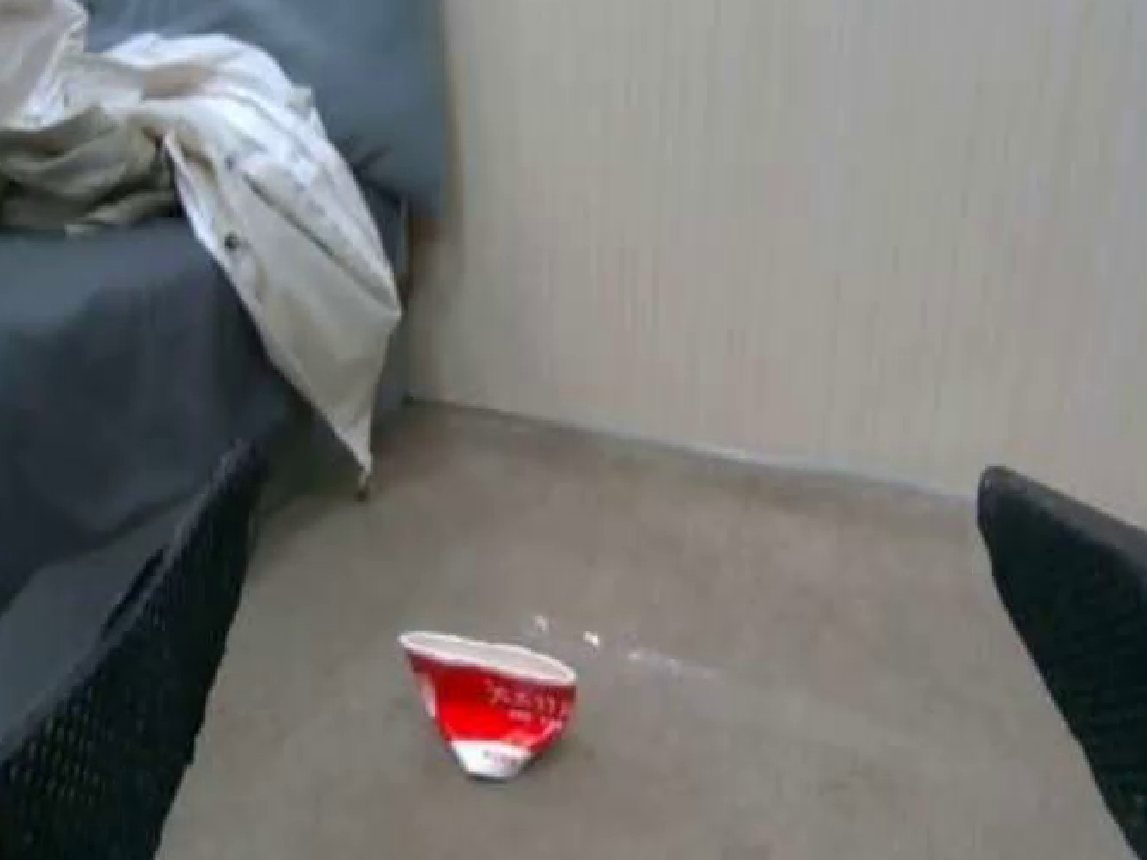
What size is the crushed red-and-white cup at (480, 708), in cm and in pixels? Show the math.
Actual size ≈ 12.7 cm
Edges: (426, 700), (569, 722)
Size in the image = √((569 - 426)² + (722 - 700)²) = 145 px
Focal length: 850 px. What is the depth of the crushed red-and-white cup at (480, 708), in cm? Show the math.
Depth = focal length × actual size / size in the image = 850 × 12.7 / 145 = 74.4 cm
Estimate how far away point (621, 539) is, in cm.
103.4
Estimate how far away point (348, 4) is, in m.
1.081
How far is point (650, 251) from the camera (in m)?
1.170
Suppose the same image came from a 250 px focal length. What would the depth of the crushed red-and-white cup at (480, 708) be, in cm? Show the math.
Depth = focal length × actual size / size in the image = 250 × 12.7 / 145 = 21.9 cm
